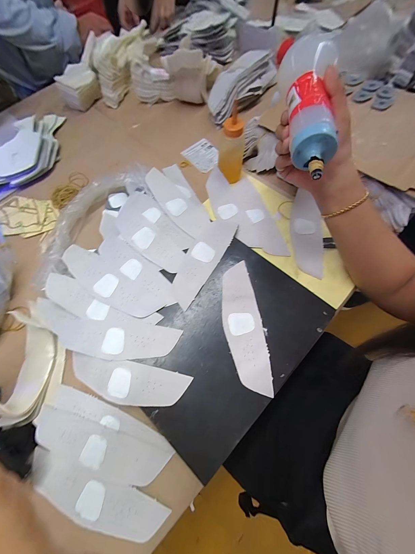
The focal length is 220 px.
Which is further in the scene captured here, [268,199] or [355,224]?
[268,199]

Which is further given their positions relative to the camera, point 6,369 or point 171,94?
point 171,94

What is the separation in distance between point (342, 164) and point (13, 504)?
1.332ft

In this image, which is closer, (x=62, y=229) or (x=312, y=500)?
(x=312, y=500)

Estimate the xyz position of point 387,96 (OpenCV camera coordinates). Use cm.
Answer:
(35.9, -36.1, 45.8)

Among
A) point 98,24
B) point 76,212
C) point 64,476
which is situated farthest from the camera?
point 98,24

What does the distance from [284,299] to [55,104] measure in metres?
0.801

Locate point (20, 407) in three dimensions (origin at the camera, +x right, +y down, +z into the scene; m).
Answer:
(-0.264, 0.183, 0.299)

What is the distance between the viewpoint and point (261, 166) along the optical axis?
1.547ft

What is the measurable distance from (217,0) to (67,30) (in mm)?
486

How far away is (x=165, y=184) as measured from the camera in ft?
1.408

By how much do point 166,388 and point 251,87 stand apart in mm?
674

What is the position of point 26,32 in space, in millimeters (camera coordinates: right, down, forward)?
(-472, -636, 559)

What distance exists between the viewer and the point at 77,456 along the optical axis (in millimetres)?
298

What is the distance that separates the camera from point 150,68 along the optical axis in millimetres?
526

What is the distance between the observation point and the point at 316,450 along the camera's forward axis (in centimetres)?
34.6

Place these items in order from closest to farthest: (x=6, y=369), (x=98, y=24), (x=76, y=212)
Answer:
(x=6, y=369), (x=76, y=212), (x=98, y=24)

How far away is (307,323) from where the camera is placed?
340 mm

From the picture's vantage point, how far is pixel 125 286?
0.364 m

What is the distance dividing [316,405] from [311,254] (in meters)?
0.256

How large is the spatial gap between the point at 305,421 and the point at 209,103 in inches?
30.42

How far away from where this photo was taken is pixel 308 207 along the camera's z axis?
442 millimetres

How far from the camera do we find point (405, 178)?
37.7 cm
